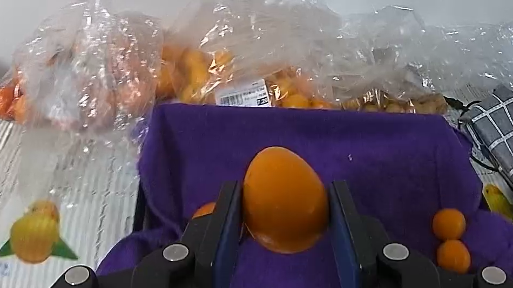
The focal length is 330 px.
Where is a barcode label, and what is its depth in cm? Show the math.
Location: (251, 94)
Edges: (215, 97), (267, 92)
Size in pixels = √((267 − 215)² + (97 − 92)²) = 52 px
Actual size ≈ 5.5 cm
Depth = focal length × actual size / size in pixels = 330 × 5.5 / 52 = 34.9 cm
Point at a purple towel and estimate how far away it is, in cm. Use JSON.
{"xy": [404, 168], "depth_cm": 34.8}
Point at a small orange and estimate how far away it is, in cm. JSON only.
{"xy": [452, 255], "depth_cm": 24.9}
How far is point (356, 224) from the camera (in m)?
0.086
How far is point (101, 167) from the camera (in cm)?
28.8
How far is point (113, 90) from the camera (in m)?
0.305
